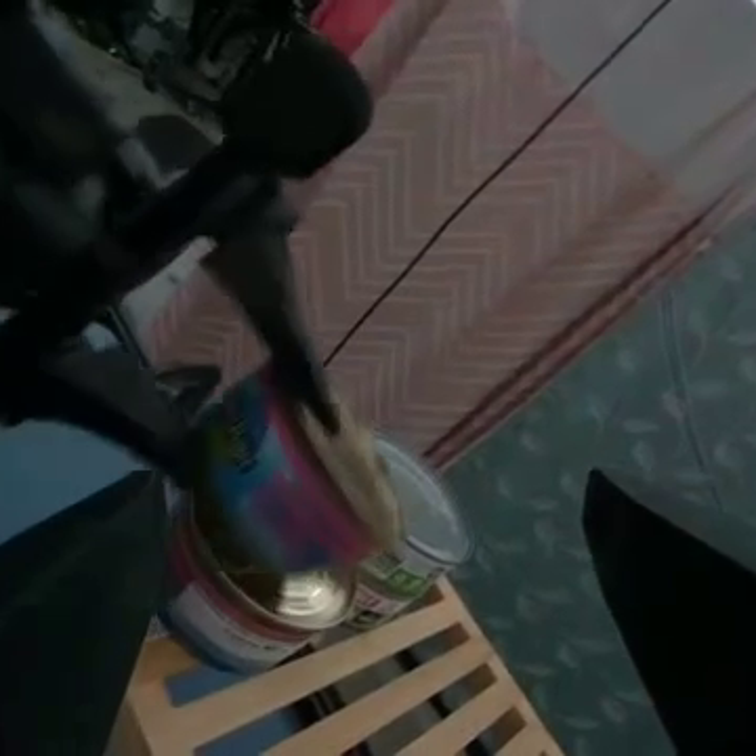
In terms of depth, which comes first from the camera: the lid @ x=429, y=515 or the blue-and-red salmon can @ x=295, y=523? The blue-and-red salmon can is closest.
